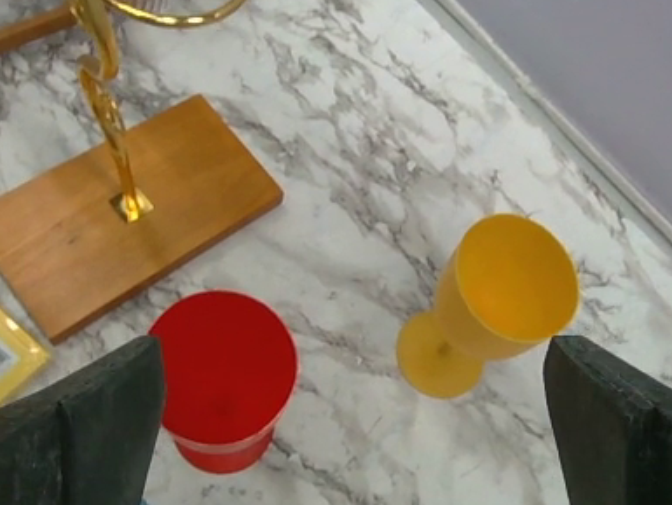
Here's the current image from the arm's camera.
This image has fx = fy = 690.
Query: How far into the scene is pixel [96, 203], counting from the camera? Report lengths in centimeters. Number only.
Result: 55.0
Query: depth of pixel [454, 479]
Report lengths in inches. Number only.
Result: 20.5
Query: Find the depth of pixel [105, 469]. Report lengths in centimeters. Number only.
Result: 11.8
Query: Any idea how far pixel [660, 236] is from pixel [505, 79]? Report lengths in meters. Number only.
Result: 0.223
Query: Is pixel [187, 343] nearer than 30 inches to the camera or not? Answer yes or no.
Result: Yes.
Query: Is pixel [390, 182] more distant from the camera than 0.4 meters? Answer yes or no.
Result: Yes.
